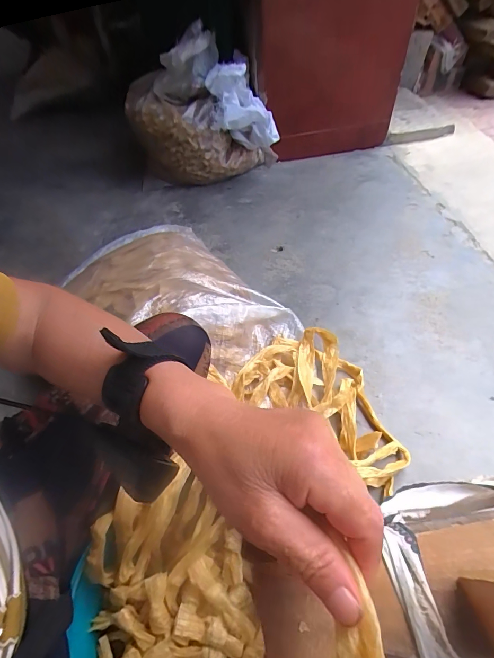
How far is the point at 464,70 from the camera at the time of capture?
187.3cm

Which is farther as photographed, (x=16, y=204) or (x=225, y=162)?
(x=16, y=204)

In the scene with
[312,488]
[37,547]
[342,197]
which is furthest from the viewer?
[342,197]

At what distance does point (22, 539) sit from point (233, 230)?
1.04 metres

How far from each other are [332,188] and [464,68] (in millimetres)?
1338

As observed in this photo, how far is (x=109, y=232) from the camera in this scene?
1.16 metres

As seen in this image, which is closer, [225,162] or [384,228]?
[384,228]

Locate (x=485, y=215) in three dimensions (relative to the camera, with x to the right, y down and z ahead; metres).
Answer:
(0.765, -0.363, 1.117)

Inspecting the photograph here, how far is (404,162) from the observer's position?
4.529 ft

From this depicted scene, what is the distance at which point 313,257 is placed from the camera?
3.390 ft

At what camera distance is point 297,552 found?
16.1 centimetres

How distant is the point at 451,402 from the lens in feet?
2.44

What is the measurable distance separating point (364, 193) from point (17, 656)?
55.30 inches

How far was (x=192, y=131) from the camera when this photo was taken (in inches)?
47.09

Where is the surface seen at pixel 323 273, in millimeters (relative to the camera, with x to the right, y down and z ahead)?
(217, -159, 994)

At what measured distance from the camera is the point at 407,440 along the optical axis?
0.70m

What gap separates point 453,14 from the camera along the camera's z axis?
5.888ft

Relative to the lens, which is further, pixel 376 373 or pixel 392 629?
pixel 376 373

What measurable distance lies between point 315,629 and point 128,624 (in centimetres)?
28.1

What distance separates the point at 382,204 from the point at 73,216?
1.16 metres

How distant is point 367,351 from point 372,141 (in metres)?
1.10

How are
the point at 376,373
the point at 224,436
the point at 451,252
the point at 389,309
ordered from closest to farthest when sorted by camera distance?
the point at 224,436
the point at 376,373
the point at 389,309
the point at 451,252

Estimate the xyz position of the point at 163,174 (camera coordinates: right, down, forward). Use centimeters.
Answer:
(-31.8, -59.1, 133.0)
